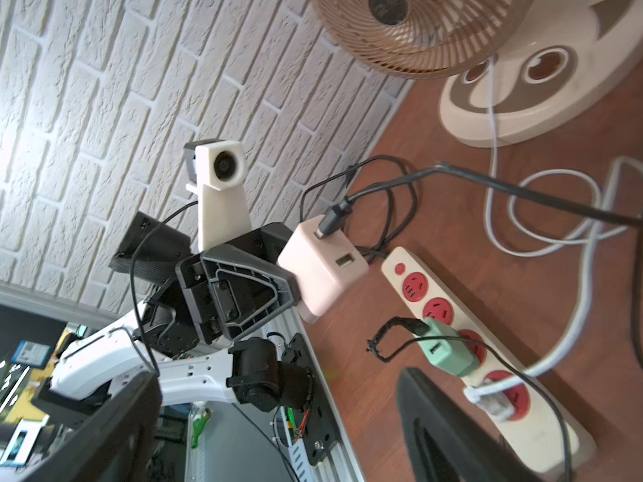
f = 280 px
When the power strip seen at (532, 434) is moved to the pale pink USB adapter, does it go right or left in the photo?
Answer: left
For reaching the pale pink USB adapter, does the green plug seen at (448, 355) go up or down in the picture?
Answer: up
Within the camera frame, is the green plug situated up or down from the power strip?
Answer: up
Hey, are your fingertips off to the right of the green plug? Reply YES or NO.
Answer: NO
